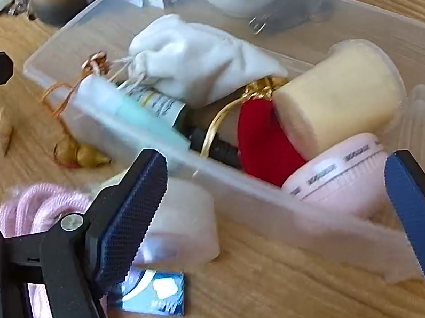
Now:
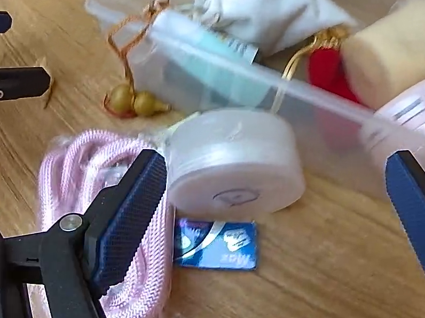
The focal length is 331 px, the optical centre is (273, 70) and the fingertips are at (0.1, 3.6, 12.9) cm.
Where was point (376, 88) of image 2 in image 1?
[305, 141]
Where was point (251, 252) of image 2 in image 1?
[178, 300]
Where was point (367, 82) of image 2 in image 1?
[297, 135]
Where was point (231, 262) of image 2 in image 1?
[160, 309]
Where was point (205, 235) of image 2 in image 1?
[138, 282]
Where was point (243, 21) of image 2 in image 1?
[169, 79]
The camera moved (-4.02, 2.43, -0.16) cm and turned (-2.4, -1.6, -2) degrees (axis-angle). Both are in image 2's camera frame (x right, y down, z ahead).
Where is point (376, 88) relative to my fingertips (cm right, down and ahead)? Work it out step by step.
Same point in image 1: (305, 141)
Lens distortion: small
With the camera's turn undone = (305, 141) rotated by (2.4, 1.6, 2) degrees = (312, 128)
Shift in x = 312 - 376 = -64 px
Pixels from centre = 312 - 273 = 39 px
Depth = (focal length * move right - pixels from centre * move ahead) / shift = (331 * (-4.02) - 39 * (-0.16)) / (-64) = (-1330.62 - (-6.24)) / (-64) = -1324.38 / (-64) = 20.7 cm
Right of the camera ≈ 6.6 cm
Down from the camera ≈ 1.1 cm
From the fingertips = (right, down, depth) - fingertips = (6.6, 1.1, 20.7) - (0.1, 3.6, 12.9) = (6.5, -2.5, 7.8) cm
Would the fingertips close on that exact spot? no
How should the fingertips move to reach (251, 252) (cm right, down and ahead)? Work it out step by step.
Same point in image 1: (178, 300)
Lens distortion: too large to triangulate
Depth ≈ 15.1 cm
Right of the camera ≈ -1.2 cm
Down from the camera ≈ 9.3 cm
From the fingertips = (right, down, depth) - fingertips = (-1.2, 9.3, 15.1) - (0.1, 3.6, 12.9) = (-1.3, 5.7, 2.2) cm
Would the fingertips close on that exact spot? no
